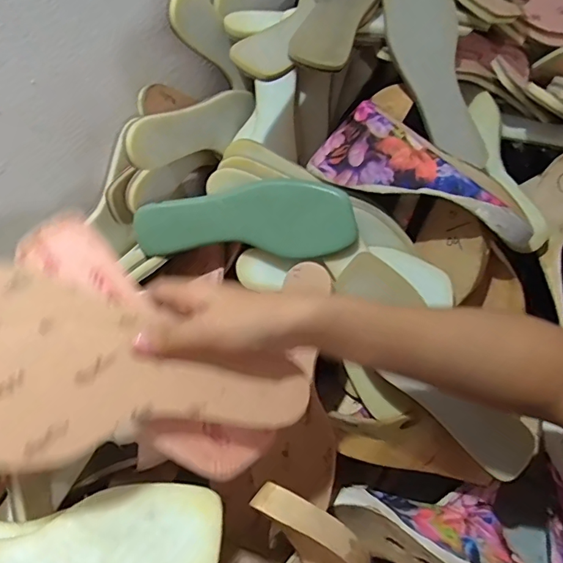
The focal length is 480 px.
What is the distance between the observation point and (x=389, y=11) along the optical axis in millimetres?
505

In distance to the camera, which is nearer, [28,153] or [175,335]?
[175,335]

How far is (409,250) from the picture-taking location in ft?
1.729

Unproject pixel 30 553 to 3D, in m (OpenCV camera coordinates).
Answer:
(-0.164, 0.178, 0.318)

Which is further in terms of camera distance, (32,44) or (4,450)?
(32,44)

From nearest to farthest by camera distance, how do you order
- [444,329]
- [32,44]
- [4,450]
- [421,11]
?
[4,450] < [444,329] < [32,44] < [421,11]

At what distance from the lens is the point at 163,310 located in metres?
0.357

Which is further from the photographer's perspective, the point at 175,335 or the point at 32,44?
the point at 32,44

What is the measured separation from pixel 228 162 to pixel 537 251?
0.376 meters

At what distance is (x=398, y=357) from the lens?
1.105 feet

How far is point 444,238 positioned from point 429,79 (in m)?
0.176

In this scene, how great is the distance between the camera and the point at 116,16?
0.464m

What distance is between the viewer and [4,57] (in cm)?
40.5

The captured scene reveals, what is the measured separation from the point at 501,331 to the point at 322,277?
0.574ft

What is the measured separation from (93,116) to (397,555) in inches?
20.62

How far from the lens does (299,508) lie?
37.1cm

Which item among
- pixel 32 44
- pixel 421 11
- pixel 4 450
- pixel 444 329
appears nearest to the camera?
pixel 4 450

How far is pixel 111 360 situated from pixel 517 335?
0.277m

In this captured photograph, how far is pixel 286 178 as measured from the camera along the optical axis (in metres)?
0.511

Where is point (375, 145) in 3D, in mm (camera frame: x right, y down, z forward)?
(98, -142, 497)

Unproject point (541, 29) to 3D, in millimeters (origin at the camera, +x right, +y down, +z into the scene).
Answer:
(349, -339, 637)

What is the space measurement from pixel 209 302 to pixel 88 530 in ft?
0.585

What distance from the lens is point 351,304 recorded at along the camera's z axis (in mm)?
331
